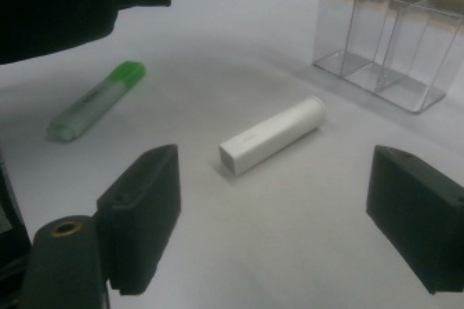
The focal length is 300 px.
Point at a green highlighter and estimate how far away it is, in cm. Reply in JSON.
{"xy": [95, 100], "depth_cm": 26.6}
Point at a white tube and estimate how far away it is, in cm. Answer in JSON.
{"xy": [274, 134], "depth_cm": 21.6}
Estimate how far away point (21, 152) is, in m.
0.23
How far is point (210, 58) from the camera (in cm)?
34.9
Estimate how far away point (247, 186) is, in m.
0.21
